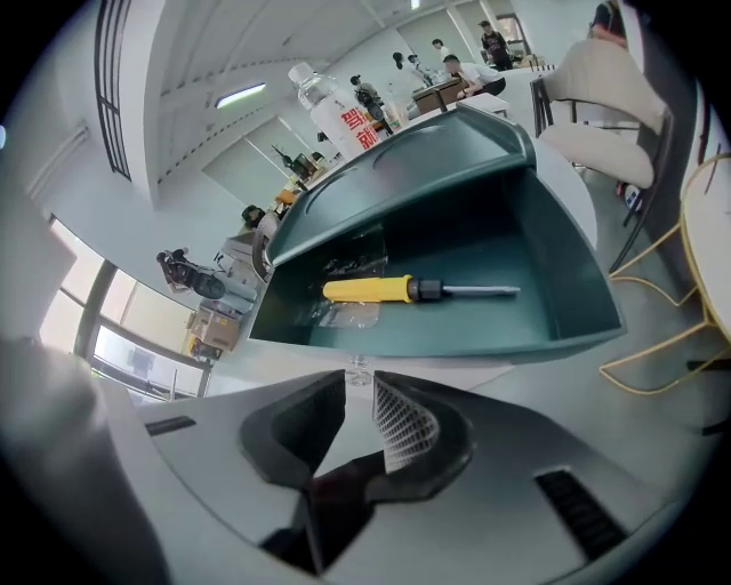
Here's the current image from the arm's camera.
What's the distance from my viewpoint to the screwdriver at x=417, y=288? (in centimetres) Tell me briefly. The depth is 12.0 cm.
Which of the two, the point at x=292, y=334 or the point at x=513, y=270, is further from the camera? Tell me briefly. Looks like the point at x=292, y=334.
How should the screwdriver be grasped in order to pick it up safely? It should be grasped firmly around its yellow handle, with the metal tip kept pointed away from people.
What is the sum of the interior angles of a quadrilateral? The interior angles of a quadrilateral sum to 360 degrees.
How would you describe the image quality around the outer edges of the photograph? The outer edges are curved and distorted, and the corners fade to black, as is typical of a fisheye lens.
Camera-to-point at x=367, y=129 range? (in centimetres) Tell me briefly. The camera is 19.1 cm from the point at x=367, y=129.
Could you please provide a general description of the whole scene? A gripper with dark jaws faces an open green container on a pale table, with a yellow-handled screwdriver inside it. A bottle with red lettering stands behind the container. The bright room beyond contains chairs, several people and assorted equipment.
